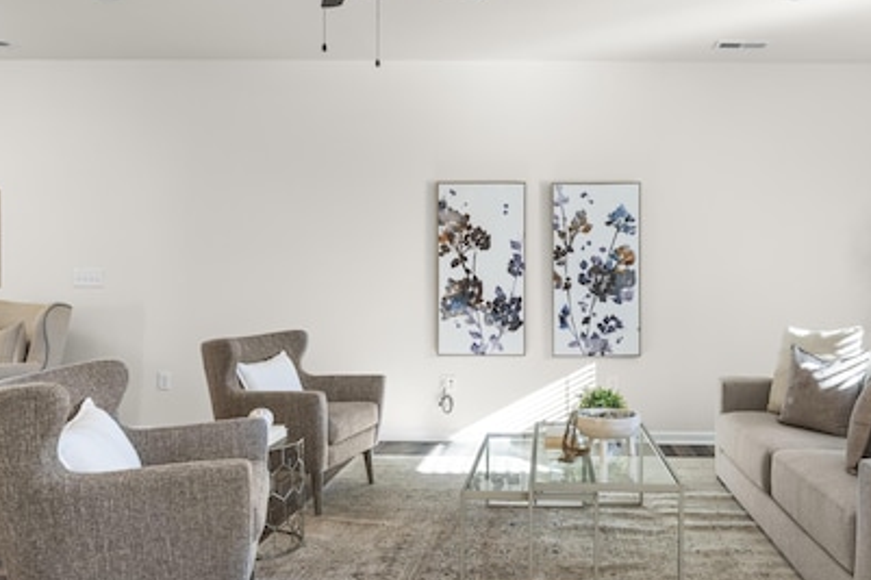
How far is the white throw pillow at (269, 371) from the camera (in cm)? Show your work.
Endpoints: (235, 371), (298, 371)
Actual size ≈ 32.5 cm
Size in the image = 298 - 235 = 63 px
Focal length ≈ 730 px
Depth = focal length * actual size / size in the image = 730 * 32.5 / 63 = 376.6 cm
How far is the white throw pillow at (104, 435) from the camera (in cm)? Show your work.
Endpoints: (56, 453), (138, 453)
Actual size ≈ 24.7 cm
Size in the image = 138 - 56 = 82 px
Depth = focal length * actual size / size in the image = 730 * 24.7 / 82 = 219.9 cm
